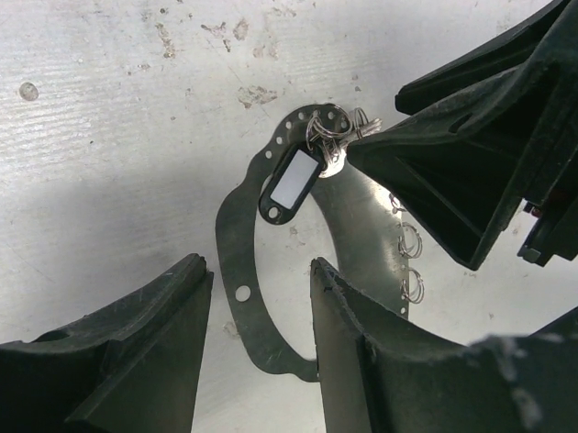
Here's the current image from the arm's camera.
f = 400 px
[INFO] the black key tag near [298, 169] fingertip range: 0.083 m
